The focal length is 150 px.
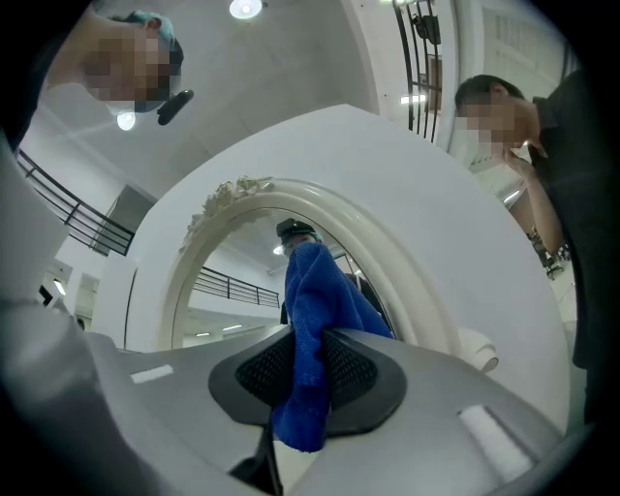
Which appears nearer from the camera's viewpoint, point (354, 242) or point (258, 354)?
point (258, 354)

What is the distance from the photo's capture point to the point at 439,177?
178 mm

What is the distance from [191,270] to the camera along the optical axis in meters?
0.318

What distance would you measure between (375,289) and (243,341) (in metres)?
0.128

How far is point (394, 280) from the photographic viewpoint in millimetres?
126

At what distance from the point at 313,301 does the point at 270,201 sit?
21.5cm

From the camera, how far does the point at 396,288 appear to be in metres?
0.124

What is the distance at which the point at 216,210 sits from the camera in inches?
11.87

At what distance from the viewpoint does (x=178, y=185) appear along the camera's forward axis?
0.997 m

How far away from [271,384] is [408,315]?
0.122 meters

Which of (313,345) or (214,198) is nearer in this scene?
(313,345)

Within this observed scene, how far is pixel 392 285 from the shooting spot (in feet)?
0.415

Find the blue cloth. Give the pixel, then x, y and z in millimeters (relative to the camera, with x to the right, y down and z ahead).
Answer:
(313, 320), at (2, 48, 96)

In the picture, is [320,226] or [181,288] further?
[181,288]

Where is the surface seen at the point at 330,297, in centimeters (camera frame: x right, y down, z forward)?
(1.5, 3.2, 9.9)

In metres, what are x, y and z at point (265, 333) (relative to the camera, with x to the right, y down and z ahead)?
(-0.029, 0.053, 0.086)

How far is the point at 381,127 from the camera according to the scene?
0.299 m

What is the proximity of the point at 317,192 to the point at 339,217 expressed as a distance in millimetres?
57
